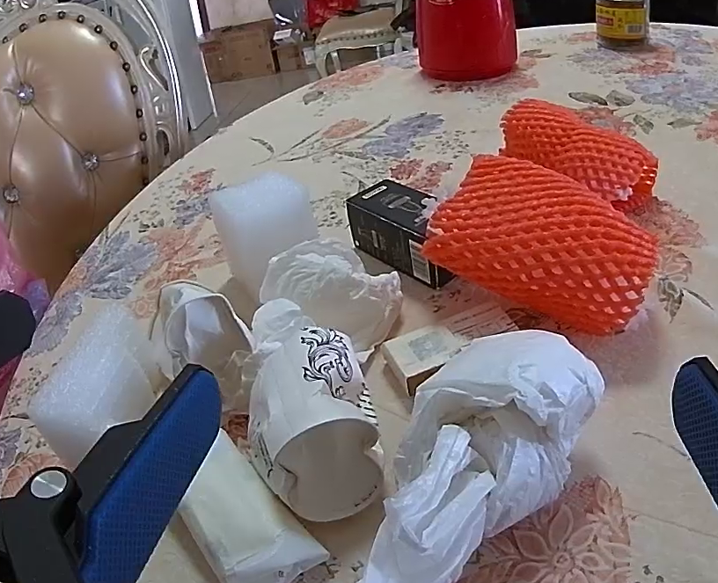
<question>how far away is the spot at [326, 456] from the camera in this shot</question>
<answer>205 millimeters</answer>
<question>In terms of distance from the camera, does the spot at [43, 4] exceed the white plastic bag at [489, 455]? True or false?</question>
<answer>true</answer>
<question>Does the photo show a black box? True or false?</question>
<answer>true</answer>
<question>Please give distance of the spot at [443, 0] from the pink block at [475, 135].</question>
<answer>I can't see the pink block here.</answer>
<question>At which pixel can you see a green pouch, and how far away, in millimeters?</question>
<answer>I don't see the green pouch anywhere in the frame.</answer>
